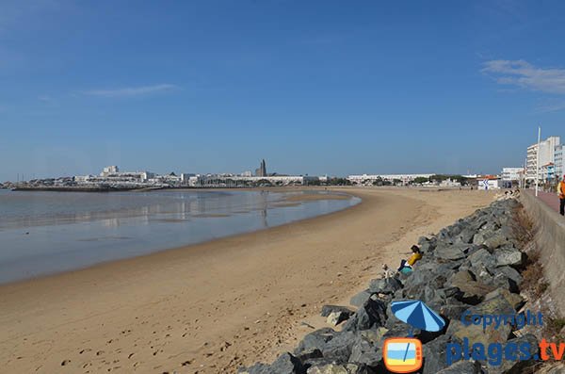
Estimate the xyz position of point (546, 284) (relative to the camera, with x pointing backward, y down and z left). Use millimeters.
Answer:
(-4438, 1049, -2856)

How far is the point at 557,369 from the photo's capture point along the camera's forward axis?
277 centimetres

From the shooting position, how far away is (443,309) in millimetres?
4332

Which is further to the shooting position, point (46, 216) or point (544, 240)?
point (46, 216)

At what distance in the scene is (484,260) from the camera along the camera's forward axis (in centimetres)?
605

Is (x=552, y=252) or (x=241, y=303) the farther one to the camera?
(x=241, y=303)

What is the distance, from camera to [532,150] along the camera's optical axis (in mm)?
68812

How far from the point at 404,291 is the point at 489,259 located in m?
1.32

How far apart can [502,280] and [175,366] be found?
4045 mm

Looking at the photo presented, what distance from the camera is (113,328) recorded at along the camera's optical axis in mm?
6438

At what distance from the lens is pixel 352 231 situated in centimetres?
1745

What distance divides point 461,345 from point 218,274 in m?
7.07

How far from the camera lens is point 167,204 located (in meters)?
43.3

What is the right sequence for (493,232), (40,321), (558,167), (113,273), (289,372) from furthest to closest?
(558,167)
(113,273)
(493,232)
(40,321)
(289,372)

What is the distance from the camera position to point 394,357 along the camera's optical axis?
10.7 feet

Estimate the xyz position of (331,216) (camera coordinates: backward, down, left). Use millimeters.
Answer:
(-26422, 1879, -3183)

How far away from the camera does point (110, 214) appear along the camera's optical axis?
30328 mm

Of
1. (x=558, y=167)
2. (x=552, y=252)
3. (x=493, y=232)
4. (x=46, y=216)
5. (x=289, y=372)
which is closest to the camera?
(x=289, y=372)

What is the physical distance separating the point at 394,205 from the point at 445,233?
23792 millimetres

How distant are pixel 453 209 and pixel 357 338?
25601 millimetres

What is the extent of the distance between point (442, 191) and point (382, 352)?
66431 millimetres

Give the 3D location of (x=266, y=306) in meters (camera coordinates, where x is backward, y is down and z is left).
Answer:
(-7.12, 2.08, 0.29)

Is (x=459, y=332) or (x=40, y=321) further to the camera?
(x=40, y=321)
